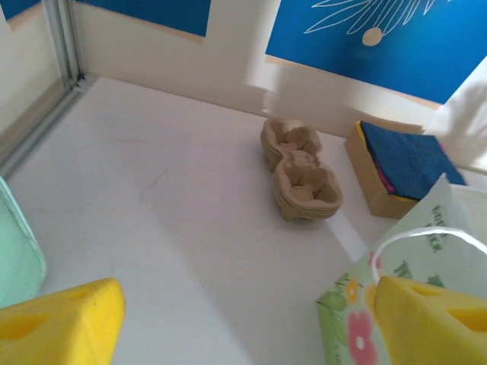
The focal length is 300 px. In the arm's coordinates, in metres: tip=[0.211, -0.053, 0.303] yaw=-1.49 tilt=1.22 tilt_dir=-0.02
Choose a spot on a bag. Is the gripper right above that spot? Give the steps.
Bag: pixel (434, 256)
Spot straight below the gripper: below the picture
Offset right in the picture ≈ 0.168 m
Offset up in the picture ≈ 0.077 m
Picture right, in the arm's axes = (cos(yaw), sin(yaw)) = (cos(-1.49), sin(-1.49)) = (0.081, -0.997)
Picture up, in the arm's axes = (-sin(yaw), cos(yaw)) = (0.997, 0.081)
Move = offset right × picture right + offset up × picture up = 0.168 × (0.081, -0.997) + 0.077 × (0.997, 0.081) = (0.090, -0.161) m
Goal = tip + move = (0.211, -0.053) + (0.090, -0.161) = (0.301, -0.214) m
Distance to move = √(0.090² + (-0.161)²) = 0.184 m
Lined up (within 0.02 m)? 0.184 ≥ 0.02, so no
